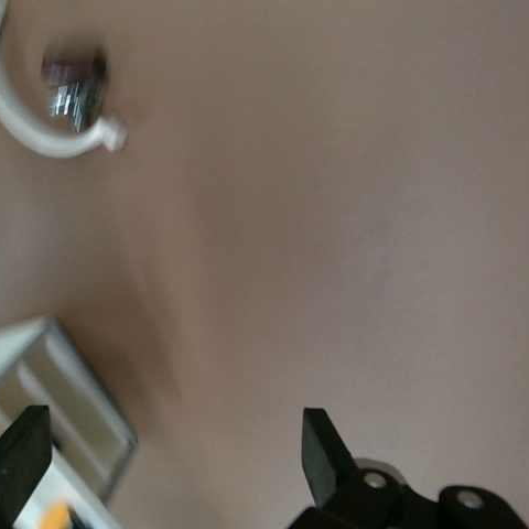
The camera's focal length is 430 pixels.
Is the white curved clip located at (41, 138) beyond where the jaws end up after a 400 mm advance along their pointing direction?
Nope.
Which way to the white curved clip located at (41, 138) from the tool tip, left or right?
left
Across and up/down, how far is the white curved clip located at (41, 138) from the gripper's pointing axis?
Left: 170 mm, up: 180 mm.
